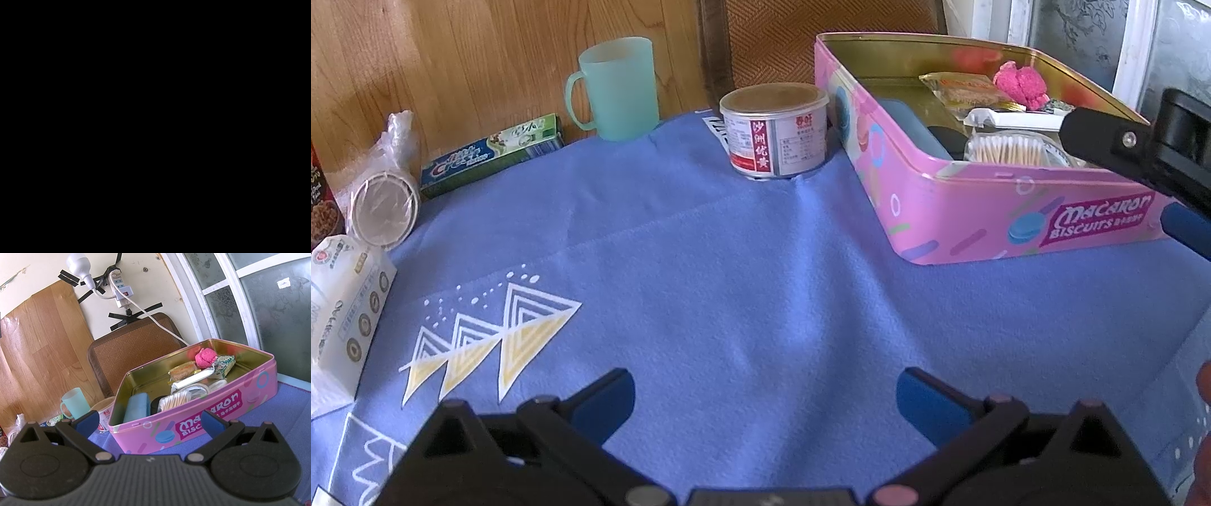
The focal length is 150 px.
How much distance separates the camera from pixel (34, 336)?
Pixel (34, 336) is at a depth of 46.8 centimetres.
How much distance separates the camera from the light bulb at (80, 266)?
The light bulb at (80, 266) is at a depth of 38.3 centimetres.
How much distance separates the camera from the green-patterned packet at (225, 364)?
The green-patterned packet at (225, 364) is at a depth of 36.1 centimetres.
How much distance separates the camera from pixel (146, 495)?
Pixel (146, 495) is at a depth of 3.6 centimetres.
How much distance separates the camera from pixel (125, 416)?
Pixel (125, 416) is at a depth of 30.0 centimetres.
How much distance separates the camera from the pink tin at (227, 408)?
The pink tin at (227, 408) is at a depth of 21.2 centimetres.
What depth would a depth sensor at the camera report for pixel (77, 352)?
Pixel (77, 352) is at a depth of 54.5 centimetres.
